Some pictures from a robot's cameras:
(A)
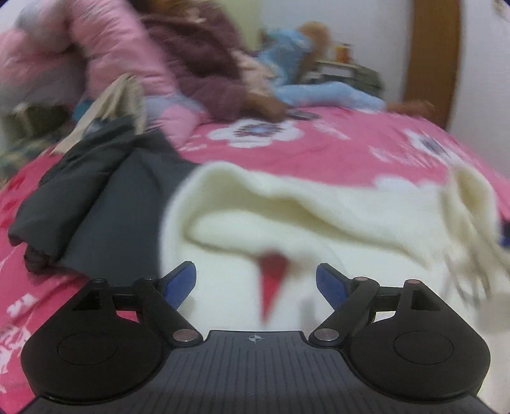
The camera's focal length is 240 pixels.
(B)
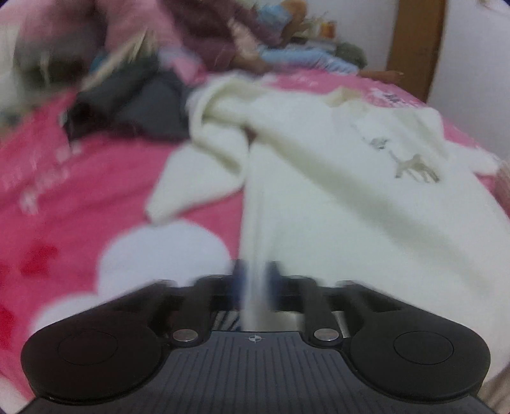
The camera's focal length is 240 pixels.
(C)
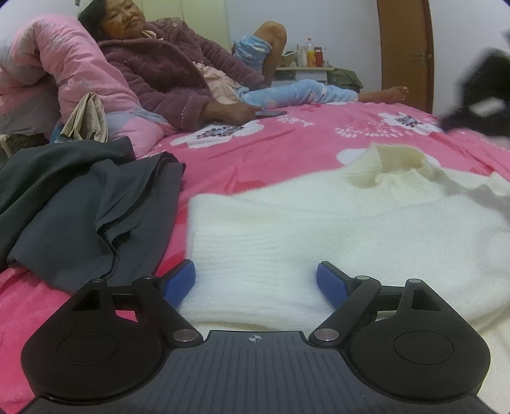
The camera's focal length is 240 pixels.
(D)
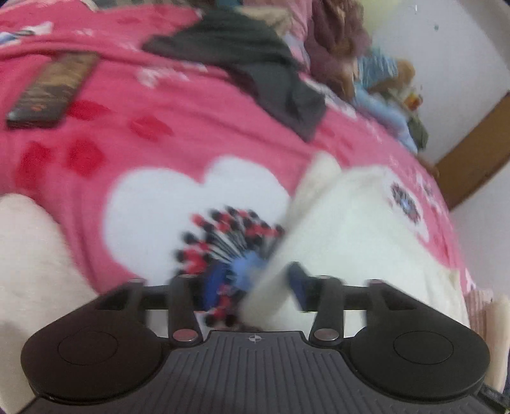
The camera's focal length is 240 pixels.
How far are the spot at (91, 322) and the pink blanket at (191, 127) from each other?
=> 22.8cm
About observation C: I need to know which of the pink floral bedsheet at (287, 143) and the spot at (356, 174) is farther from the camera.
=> The pink floral bedsheet at (287, 143)
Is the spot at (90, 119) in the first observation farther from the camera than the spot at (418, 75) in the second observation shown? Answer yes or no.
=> No
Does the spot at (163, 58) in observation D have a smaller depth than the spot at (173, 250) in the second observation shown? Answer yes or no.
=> No
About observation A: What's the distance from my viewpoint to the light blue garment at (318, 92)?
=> 81.2cm
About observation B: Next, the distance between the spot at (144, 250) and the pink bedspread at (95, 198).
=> 9.7cm
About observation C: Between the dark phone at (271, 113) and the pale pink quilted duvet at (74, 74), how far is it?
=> 57.9cm
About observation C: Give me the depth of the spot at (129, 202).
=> 23.9cm
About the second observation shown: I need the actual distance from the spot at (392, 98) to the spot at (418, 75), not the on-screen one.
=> 157.6cm
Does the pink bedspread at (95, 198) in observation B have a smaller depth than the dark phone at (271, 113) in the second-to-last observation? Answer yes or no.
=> Yes
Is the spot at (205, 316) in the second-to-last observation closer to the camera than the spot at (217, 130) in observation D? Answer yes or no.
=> Yes
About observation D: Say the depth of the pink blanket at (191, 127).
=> 24.6cm
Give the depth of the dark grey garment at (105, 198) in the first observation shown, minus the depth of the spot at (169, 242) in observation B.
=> 7.1cm
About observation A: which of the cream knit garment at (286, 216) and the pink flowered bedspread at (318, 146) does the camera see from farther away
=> The pink flowered bedspread
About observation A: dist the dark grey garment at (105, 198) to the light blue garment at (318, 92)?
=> 82.3cm
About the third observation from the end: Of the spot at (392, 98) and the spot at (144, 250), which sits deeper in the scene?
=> The spot at (392, 98)
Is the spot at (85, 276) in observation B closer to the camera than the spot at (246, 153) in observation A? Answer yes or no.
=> Yes
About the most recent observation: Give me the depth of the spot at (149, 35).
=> 35.9cm
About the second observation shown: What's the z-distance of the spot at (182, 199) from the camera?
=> 21.2cm
